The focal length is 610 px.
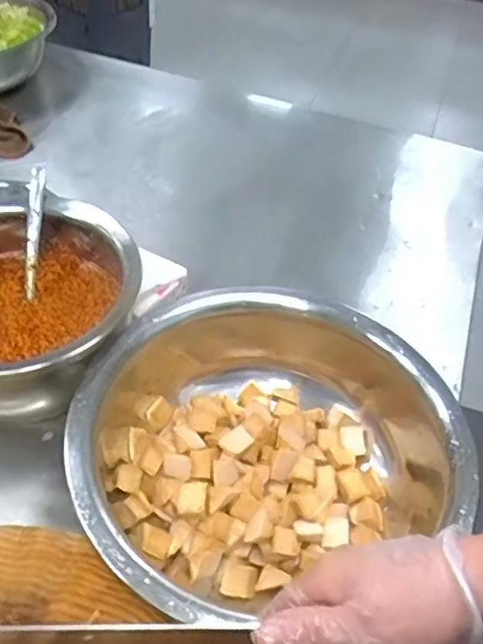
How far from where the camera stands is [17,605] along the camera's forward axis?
1.439 feet

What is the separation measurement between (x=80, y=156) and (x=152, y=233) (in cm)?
23.6

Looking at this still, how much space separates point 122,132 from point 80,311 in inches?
21.33

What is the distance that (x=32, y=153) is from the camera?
104.3 cm

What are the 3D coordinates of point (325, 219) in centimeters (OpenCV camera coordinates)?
(13.1, -16.1, 96.0)

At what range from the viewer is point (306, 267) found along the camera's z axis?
37.58 inches

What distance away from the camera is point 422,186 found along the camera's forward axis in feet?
3.397

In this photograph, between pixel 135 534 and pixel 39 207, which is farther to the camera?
pixel 39 207

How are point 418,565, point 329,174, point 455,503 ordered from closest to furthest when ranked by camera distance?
point 418,565 < point 455,503 < point 329,174

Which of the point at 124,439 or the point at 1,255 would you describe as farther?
the point at 1,255

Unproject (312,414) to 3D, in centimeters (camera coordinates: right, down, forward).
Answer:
(7.5, 9.8, 65.5)

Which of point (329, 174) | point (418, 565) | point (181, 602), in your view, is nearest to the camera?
point (418, 565)

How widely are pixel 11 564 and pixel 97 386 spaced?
0.526 ft

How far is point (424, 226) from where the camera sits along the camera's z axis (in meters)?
0.963

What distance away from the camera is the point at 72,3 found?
224.1 cm

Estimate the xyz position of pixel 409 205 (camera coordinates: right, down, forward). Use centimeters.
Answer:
(27.2, -19.0, 100.0)

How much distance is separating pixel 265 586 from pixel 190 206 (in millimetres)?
619

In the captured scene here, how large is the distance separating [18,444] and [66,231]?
246 mm

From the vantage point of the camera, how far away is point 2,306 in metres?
0.659

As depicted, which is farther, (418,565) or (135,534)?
(135,534)

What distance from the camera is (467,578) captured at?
12.60 inches

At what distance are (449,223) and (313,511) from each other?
578 mm

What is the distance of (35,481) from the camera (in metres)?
0.686
